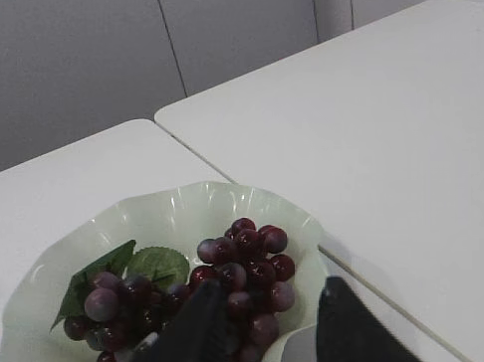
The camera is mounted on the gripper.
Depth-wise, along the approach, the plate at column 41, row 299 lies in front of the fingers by 18.6 cm.
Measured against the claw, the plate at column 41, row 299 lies left.
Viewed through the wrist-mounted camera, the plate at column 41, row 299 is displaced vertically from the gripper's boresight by 14.0 cm down.
